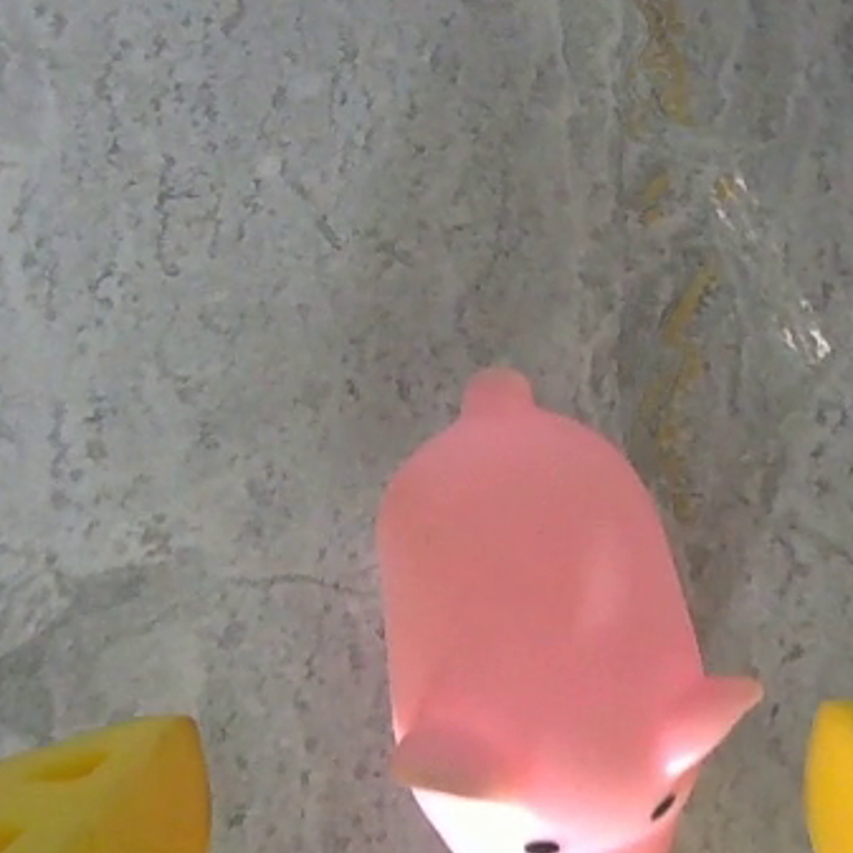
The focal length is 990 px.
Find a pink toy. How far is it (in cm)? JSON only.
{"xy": [558, 712], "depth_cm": 8.3}
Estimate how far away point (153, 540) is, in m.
0.111
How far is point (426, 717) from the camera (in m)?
0.085
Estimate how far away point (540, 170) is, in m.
0.131
